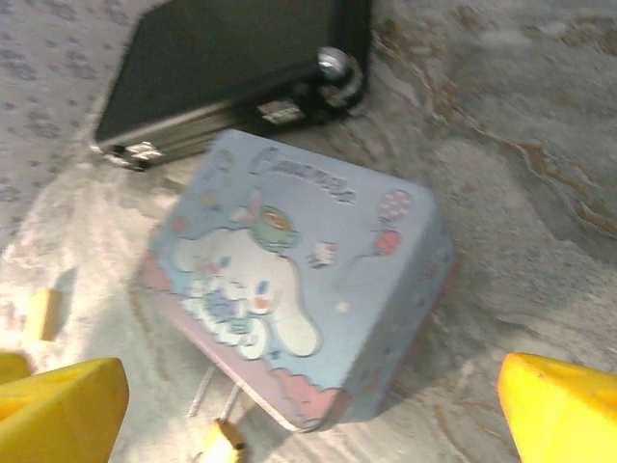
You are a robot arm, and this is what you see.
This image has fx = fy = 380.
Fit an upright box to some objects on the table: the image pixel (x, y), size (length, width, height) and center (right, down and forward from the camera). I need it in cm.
light blue tin box: [308, 278]; [16.7, 12.8, 7.6]; [-1.1, 2.3, 24.5] cm

